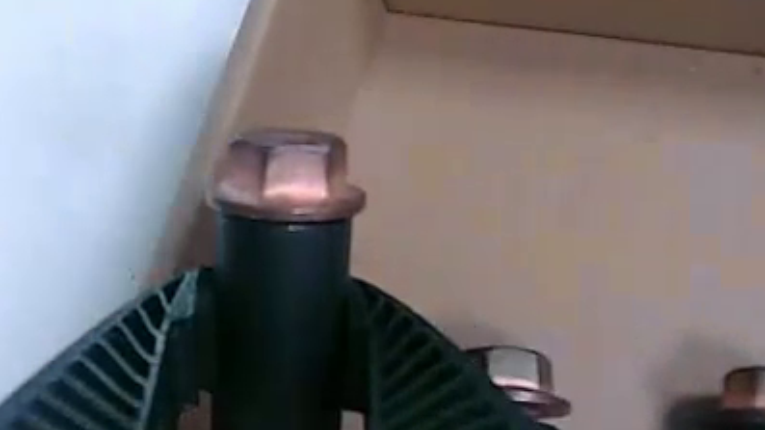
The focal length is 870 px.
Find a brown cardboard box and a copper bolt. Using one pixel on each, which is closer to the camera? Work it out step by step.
Brown cardboard box: at (604, 60), depth ≈ 18.7 cm
Copper bolt: at (517, 369), depth ≈ 14.7 cm
Comparison: 14.7 < 18.7
Answer: copper bolt
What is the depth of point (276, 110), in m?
0.161
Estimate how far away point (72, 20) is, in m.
0.234
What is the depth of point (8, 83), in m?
0.228
